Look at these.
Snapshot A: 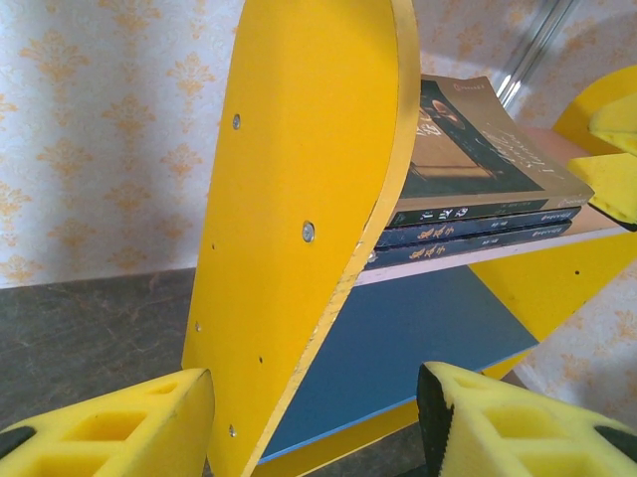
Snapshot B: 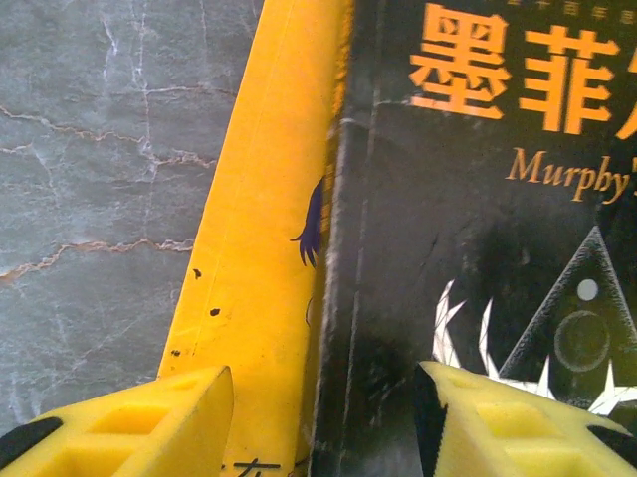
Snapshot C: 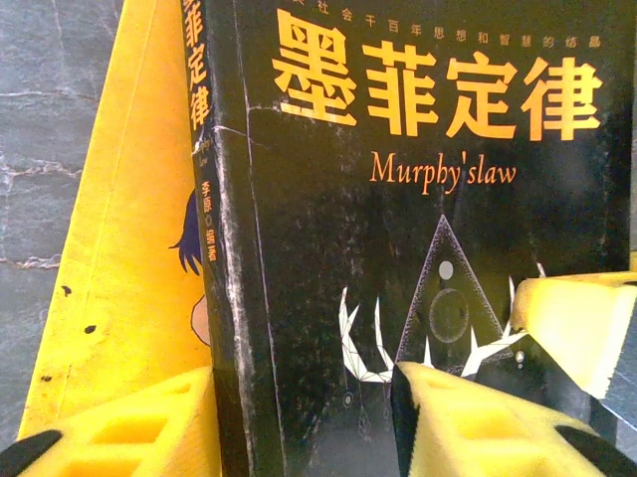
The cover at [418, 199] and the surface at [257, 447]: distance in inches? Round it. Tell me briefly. It's about 3 inches.
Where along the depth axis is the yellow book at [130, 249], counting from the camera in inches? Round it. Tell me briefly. It's 4 inches away.
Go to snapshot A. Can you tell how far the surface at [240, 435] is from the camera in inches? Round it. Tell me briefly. I'd say 14 inches.
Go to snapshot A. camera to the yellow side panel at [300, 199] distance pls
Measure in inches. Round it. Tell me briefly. Around 9 inches.
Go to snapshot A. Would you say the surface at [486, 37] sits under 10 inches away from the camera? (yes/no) No.
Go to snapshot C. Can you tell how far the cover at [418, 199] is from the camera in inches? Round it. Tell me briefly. 5 inches, roughly.
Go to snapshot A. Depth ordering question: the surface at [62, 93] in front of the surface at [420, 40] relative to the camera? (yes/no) Yes.
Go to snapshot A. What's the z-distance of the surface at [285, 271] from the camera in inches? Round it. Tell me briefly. Looks like 10 inches.
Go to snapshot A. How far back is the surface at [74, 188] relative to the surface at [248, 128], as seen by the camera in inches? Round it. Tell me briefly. 9 inches.
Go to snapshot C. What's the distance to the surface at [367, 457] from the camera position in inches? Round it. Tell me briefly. Looks like 4 inches.
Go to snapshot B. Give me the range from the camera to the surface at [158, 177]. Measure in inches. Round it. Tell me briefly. Roughly 5 inches.
